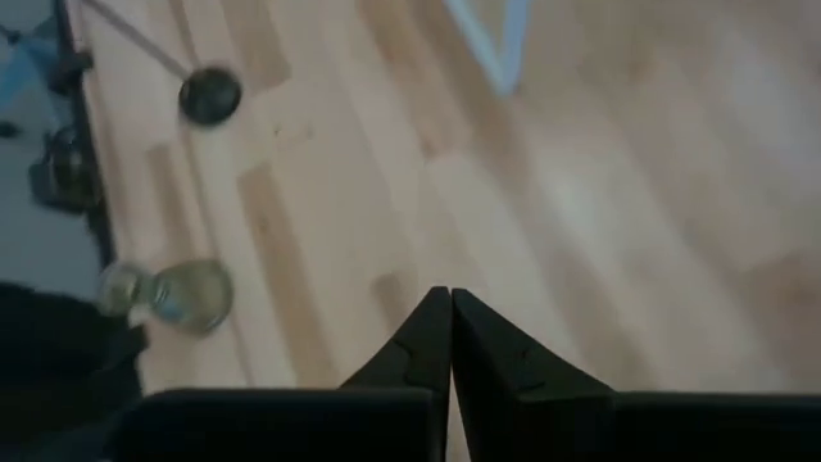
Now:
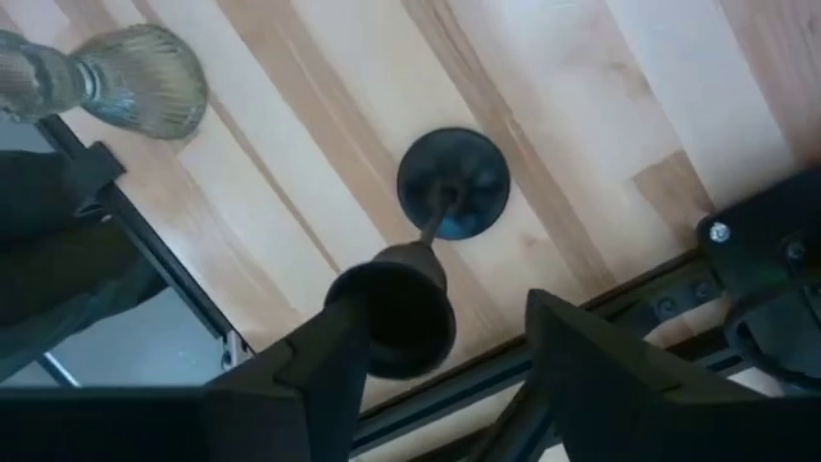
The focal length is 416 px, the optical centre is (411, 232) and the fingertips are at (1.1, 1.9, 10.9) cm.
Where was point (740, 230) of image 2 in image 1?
out of view
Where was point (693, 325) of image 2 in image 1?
out of view
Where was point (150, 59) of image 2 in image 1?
[203, 281]
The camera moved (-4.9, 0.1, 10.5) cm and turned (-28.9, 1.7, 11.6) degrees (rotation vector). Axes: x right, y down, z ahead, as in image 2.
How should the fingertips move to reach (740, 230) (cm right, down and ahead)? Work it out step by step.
Same point in image 1: out of view, so can't triangulate
Depth by eye: about 20.5 cm
Right of the camera: about 16.4 cm
Down from the camera: about -0.1 cm
From the fingertips = (right, down, depth) - fingertips = (16.4, -0.1, 20.5) - (1.1, 1.9, 10.9) = (15.3, -2.0, 9.6) cm
Between the fingers? no
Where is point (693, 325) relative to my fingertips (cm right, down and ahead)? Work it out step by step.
Same point in image 1: out of view, so can't triangulate
Depth by eye: about 23.5 cm
Right of the camera: about 16.1 cm
Down from the camera: about 5.3 cm
From the fingertips = (right, down, depth) - fingertips = (16.1, 5.3, 23.5) - (1.1, 1.9, 10.9) = (15.0, 3.4, 12.6) cm
Between the fingers? no
